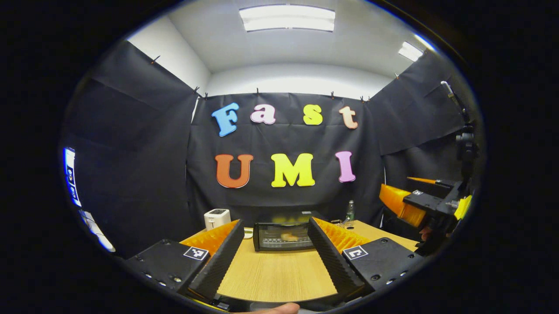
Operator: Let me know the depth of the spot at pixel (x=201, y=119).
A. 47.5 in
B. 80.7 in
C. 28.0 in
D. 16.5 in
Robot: A
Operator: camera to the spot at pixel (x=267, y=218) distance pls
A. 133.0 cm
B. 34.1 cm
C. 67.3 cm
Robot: C
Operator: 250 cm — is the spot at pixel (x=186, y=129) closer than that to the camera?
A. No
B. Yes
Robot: B
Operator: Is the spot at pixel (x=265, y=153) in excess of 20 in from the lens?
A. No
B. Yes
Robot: B
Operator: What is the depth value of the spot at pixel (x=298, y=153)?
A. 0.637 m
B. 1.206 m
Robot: B
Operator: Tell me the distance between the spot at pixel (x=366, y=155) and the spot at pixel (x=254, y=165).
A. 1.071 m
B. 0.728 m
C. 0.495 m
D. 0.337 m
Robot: A
